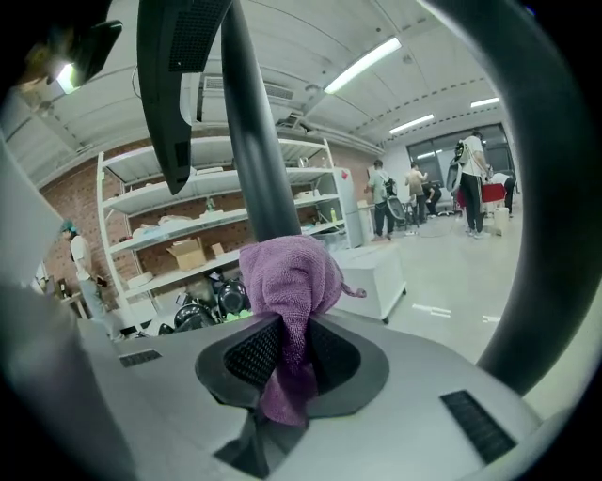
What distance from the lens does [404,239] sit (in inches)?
91.48

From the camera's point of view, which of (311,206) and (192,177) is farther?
(311,206)

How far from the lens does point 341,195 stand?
7.534 ft

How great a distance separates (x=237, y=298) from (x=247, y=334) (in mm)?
1239

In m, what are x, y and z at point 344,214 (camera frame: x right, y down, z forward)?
(0.785, -0.454, 2.287)

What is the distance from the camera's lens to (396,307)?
2.924 ft

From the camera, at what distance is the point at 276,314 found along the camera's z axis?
0.094 m

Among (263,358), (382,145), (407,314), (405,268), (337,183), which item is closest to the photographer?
(263,358)

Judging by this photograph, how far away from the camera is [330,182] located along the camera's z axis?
2.318m

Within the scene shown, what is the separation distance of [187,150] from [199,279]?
68.04 inches

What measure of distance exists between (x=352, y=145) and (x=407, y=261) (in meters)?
3.483

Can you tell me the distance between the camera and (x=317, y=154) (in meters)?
2.276

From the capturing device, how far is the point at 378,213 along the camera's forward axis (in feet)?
8.701

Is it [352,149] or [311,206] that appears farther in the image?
[352,149]

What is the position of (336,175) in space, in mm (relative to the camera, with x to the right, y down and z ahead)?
(653, -1134, 2239)

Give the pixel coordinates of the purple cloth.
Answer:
[287, 272]

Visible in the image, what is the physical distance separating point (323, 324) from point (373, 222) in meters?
3.478

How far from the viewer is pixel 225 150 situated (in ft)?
4.838
